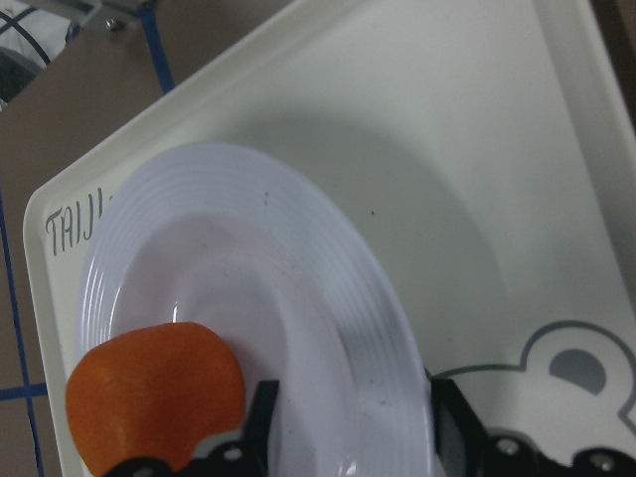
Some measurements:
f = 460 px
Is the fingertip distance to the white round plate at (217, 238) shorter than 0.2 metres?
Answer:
Yes
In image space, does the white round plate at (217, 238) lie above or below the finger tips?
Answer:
Above
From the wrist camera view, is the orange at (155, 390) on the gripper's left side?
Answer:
Yes
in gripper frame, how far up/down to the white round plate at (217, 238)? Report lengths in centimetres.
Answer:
Up 5.1 centimetres
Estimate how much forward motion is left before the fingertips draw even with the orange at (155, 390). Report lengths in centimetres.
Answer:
About 2.1 centimetres
